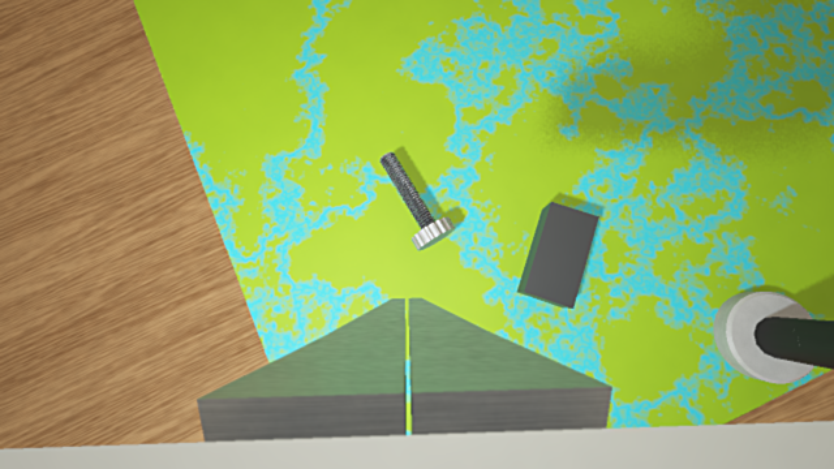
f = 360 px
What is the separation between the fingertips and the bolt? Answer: Roughly 0.28 metres
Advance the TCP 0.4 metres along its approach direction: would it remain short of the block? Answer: No
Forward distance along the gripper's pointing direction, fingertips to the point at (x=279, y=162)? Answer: Roughly 0.35 metres
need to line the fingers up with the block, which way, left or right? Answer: Right
